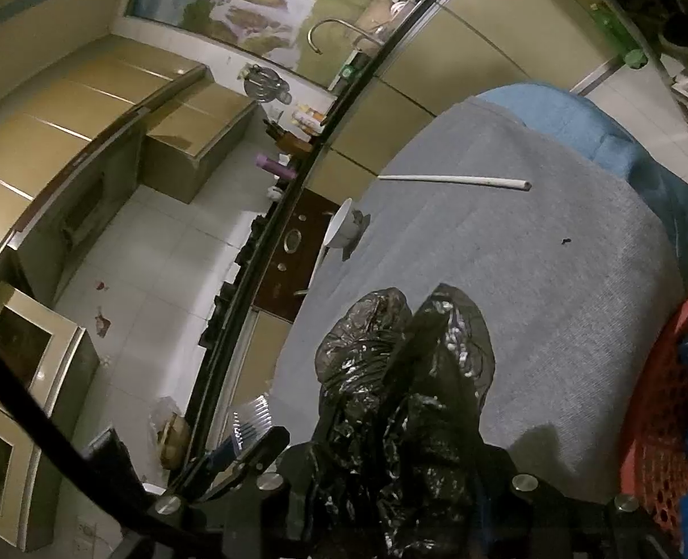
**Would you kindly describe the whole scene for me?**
The tilted view shows a kitchen with yellowish cabinets, white wall tiles and a dark-edged counter. In front is a grey cloth surface with a thin white stick and a small white item with a handle on it, and a red perforated container stands to the right. The gripper at the bottom has its jaws wrapped in shiny black plastic.

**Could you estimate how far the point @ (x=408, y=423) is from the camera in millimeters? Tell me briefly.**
It's 84 mm away.

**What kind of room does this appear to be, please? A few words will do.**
A tiled kitchen

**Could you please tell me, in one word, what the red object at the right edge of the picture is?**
Basket

